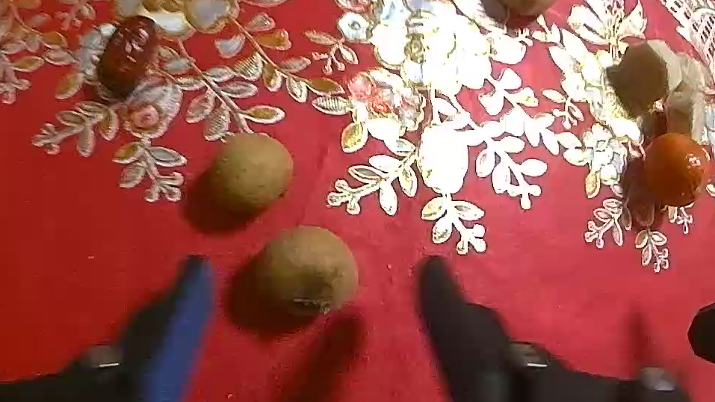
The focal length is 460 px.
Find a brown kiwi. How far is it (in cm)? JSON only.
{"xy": [305, 271], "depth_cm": 11.9}
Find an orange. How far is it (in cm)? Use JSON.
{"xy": [675, 168], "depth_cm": 15.3}
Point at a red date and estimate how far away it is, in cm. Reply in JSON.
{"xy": [128, 56], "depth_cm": 14.6}
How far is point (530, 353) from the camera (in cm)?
7.6
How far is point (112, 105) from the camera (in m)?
0.153
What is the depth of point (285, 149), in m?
0.142
